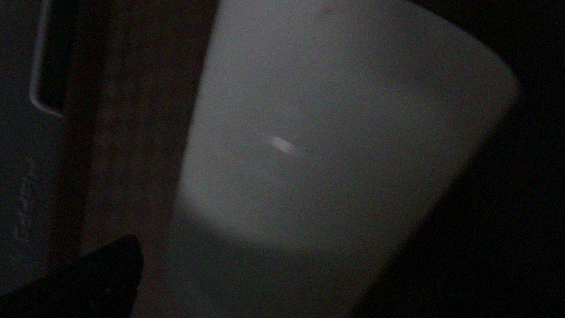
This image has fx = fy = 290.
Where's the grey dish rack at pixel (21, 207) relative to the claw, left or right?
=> Left
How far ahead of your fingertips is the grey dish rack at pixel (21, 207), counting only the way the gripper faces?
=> 7.0 centimetres
